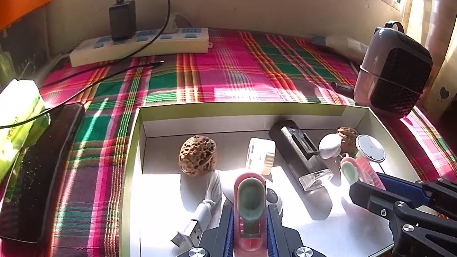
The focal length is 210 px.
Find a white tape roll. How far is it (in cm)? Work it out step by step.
Location: (262, 154)
Endpoints: (247, 154), (274, 158)
Size in the image = sqrt((274 - 247)**2 + (158 - 154)**2) = 27 px
True size ~ 2.0 cm
Distance from the camera = focal length * true size / size in the image = 210 * 2.0 / 27 = 15.6 cm
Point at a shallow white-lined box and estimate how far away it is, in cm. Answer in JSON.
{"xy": [133, 164], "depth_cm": 13.2}
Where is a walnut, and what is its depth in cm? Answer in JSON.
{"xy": [198, 156], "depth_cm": 14.5}
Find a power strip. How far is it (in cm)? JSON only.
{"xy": [174, 44], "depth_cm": 29.0}
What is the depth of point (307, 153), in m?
0.166
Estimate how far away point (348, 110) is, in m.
0.214
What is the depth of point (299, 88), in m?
0.284
